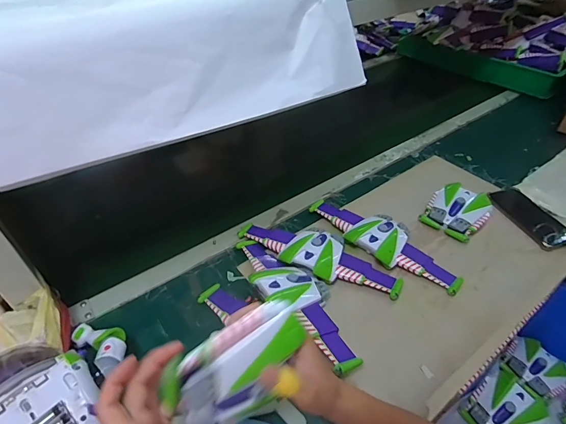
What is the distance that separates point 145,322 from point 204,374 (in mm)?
322

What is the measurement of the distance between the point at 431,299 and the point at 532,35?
1084 mm

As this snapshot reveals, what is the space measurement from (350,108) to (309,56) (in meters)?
1.174

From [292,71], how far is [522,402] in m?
0.666

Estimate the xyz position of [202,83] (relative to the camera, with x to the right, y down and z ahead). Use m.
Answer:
(-0.102, -0.164, 0.462)

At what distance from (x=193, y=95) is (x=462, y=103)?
3.854 feet

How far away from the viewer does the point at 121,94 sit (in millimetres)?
409

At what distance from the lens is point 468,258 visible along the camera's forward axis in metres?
0.626

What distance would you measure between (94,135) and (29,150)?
0.208 ft

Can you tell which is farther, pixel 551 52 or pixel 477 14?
pixel 477 14

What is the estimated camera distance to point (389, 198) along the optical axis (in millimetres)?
779

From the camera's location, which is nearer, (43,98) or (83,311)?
(43,98)

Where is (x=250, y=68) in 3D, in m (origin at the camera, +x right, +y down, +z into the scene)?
(-0.044, -0.192, 0.485)

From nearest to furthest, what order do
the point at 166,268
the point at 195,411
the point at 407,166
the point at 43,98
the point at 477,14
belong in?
the point at 195,411, the point at 43,98, the point at 166,268, the point at 407,166, the point at 477,14

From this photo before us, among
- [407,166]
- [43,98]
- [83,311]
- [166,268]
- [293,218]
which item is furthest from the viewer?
[407,166]

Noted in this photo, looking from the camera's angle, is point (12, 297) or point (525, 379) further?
point (525, 379)

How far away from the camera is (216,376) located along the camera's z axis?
26.5 centimetres

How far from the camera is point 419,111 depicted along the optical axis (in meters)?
1.458

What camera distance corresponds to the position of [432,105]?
4.638 ft

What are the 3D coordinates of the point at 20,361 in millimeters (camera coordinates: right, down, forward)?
(-292, 166, 404)

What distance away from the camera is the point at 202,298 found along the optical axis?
1.853 feet

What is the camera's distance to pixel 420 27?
127.8cm

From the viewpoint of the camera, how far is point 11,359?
40.0 cm
